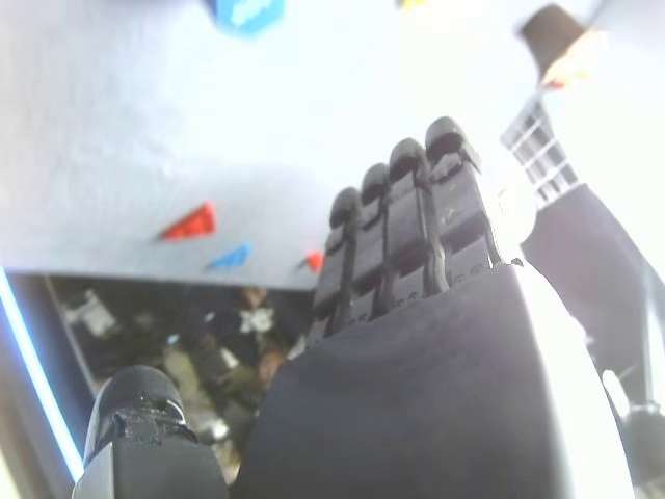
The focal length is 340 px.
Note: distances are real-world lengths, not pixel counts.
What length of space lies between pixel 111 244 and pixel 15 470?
1.010 feet

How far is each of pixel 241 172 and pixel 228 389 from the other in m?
1.81

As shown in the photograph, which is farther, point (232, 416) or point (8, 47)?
point (232, 416)

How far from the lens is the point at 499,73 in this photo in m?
0.40

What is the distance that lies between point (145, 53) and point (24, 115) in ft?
0.21

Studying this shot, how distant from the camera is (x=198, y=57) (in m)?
0.18

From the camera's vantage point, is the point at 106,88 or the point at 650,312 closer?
the point at 106,88

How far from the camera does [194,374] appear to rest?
72.30 inches

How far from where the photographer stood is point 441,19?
0.863ft

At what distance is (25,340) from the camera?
45.0cm

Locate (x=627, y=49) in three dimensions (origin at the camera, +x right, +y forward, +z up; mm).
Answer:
(326, 402, 261)

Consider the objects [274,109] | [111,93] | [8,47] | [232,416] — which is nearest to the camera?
[8,47]

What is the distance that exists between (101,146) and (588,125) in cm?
60.2

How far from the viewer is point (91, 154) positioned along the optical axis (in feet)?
0.65

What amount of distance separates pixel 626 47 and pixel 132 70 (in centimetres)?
52.2

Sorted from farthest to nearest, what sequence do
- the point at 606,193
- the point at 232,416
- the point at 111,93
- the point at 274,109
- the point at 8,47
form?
the point at 232,416, the point at 606,193, the point at 274,109, the point at 111,93, the point at 8,47

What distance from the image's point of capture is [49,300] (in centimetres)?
52.2

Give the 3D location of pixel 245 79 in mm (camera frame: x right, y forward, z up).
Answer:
(-69, 212, 115)

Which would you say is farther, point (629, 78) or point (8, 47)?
point (629, 78)

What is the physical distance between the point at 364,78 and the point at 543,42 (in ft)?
0.60

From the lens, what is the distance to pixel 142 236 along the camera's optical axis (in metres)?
0.30

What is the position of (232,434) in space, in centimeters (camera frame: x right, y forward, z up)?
(-64.5, 177.4, -87.7)

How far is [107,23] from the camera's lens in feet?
0.47
